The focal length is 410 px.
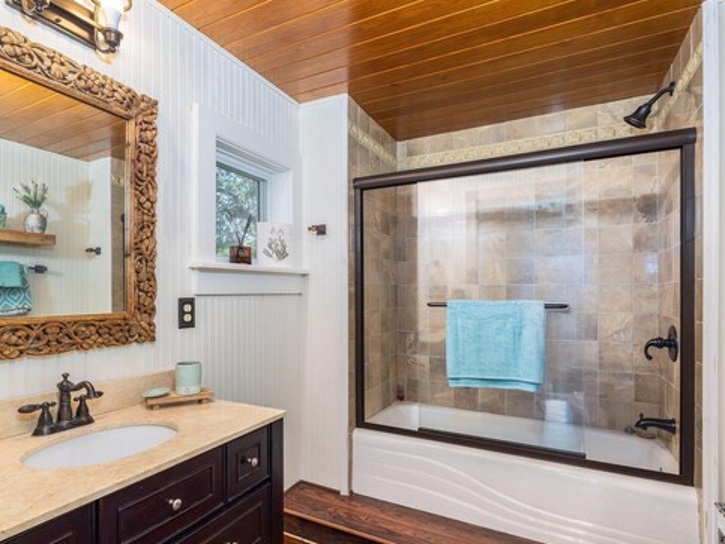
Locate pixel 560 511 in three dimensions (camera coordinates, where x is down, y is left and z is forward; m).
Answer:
(1.07, -0.87, 1.83)

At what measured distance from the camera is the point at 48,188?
4.00 feet

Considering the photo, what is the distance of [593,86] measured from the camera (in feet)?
7.84

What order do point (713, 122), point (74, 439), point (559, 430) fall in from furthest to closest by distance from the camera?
point (559, 430) > point (713, 122) > point (74, 439)

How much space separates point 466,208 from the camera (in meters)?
2.47

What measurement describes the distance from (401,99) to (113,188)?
1.69 meters

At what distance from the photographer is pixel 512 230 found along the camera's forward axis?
2.49 metres

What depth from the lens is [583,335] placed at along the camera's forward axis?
2.39 m

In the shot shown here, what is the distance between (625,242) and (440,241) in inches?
41.5

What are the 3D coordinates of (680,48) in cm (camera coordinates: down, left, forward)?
(-101, -144, 202)

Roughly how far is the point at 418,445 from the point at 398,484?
240 millimetres

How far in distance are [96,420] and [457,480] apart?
64.2 inches

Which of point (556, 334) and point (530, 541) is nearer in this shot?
point (530, 541)

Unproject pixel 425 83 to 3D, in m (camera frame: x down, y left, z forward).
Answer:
(-1.01, -0.33, 2.28)

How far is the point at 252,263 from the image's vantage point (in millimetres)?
2098

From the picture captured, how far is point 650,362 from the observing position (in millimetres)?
2381

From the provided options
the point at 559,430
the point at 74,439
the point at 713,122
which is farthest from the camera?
the point at 559,430

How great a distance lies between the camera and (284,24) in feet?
5.76

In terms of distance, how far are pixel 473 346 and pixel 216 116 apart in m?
1.69

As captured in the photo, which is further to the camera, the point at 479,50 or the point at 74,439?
the point at 479,50

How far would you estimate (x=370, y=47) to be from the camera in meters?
1.93

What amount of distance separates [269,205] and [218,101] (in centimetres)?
62

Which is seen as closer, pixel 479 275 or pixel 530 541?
pixel 530 541
